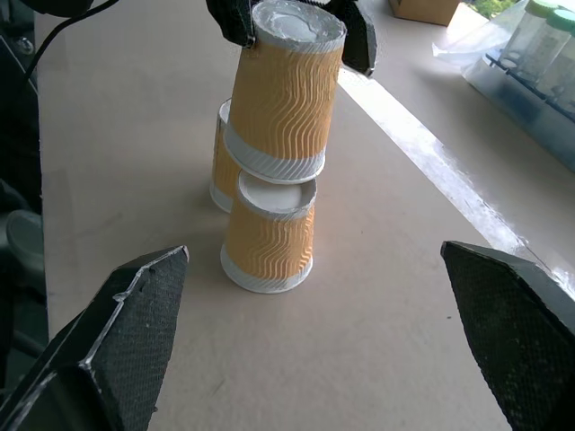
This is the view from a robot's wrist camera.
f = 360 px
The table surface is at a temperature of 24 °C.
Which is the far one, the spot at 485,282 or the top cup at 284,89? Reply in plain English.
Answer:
The top cup at 284,89 is more distant.
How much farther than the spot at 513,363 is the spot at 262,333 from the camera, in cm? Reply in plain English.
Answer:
That's about 17.6 centimetres.
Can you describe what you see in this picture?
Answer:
Upside-down tan and white ridged paper cups are on a grey-brown table, with another gripper holding one just above or on another, and a blue rack of clear containers with pale green lids sits at the upper right.
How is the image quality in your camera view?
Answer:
Fairly dim and slightly soft
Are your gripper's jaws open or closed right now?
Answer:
My gripper's jaws are open.
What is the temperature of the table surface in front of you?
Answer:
The table surface is at 24 °C.
